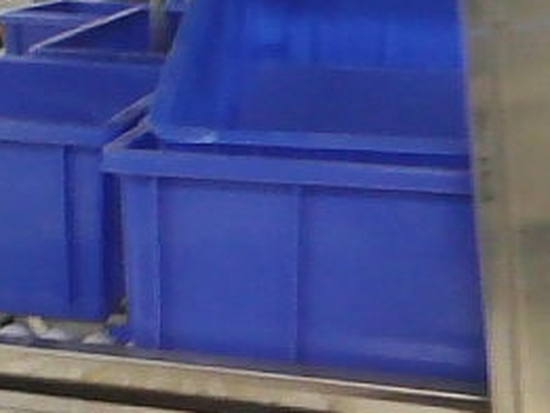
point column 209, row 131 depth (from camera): 706 mm
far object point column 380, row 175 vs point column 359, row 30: Point column 359, row 30
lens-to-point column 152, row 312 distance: 741 mm
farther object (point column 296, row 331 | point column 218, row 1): Point column 218, row 1
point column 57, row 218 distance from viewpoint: 826 mm
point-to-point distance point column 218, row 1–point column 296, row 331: 296 mm
